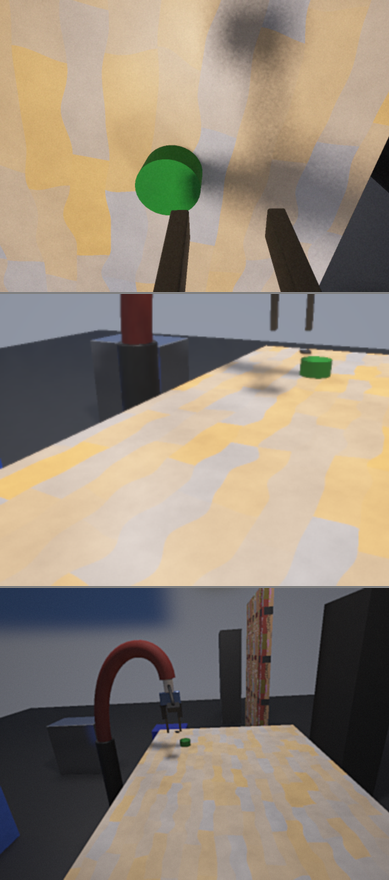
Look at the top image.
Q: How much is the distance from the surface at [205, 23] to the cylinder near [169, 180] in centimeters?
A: 11.4
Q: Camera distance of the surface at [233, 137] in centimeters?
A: 20.3
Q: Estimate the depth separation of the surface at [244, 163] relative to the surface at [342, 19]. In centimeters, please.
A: 4.8
